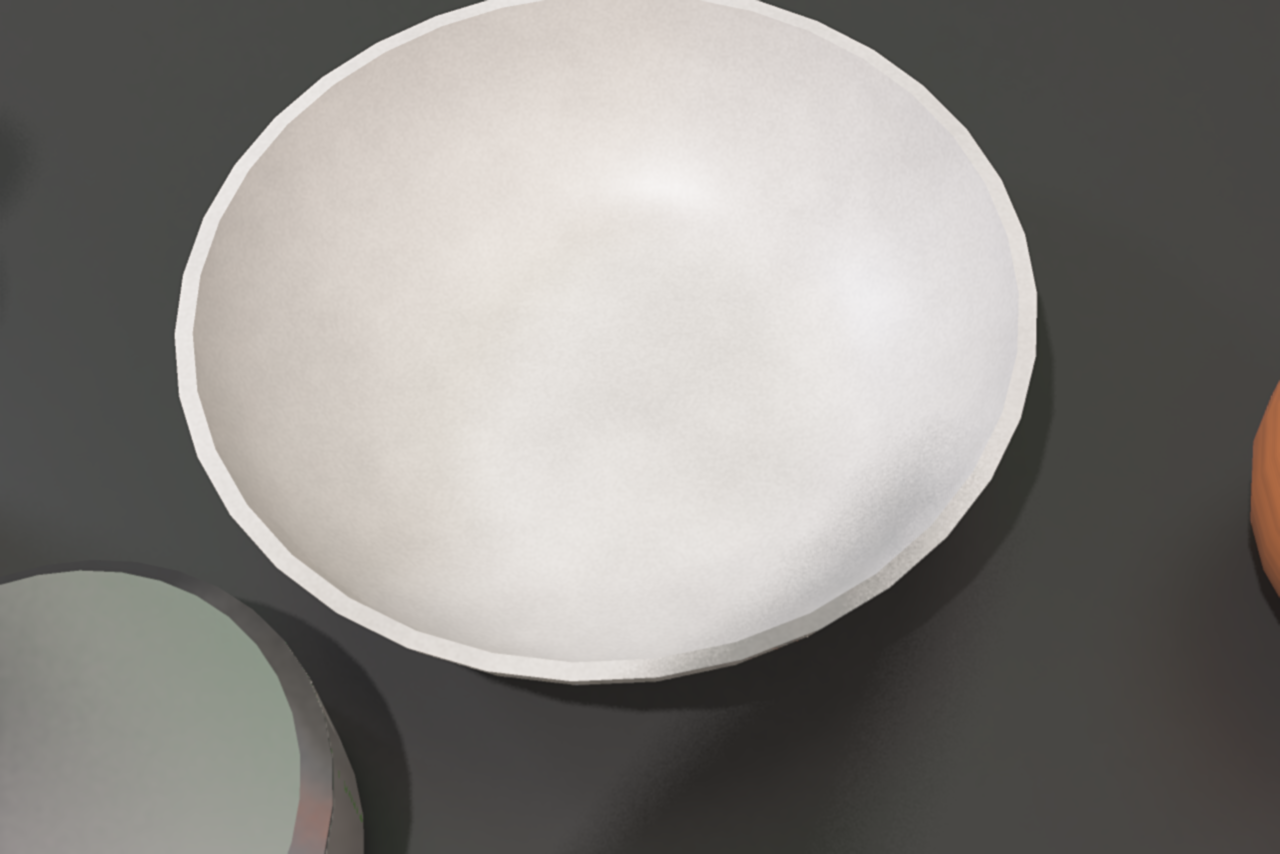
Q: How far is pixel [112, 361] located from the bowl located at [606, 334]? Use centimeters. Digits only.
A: 9.8
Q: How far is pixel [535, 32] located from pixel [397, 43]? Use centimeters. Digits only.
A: 2.8
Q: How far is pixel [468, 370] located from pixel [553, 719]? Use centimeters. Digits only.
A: 7.2
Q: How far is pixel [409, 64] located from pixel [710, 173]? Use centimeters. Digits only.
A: 6.3
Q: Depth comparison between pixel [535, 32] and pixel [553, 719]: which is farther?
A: pixel [535, 32]
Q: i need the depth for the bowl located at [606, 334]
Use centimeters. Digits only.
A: 32.2
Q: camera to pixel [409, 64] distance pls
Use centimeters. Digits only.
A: 32.1
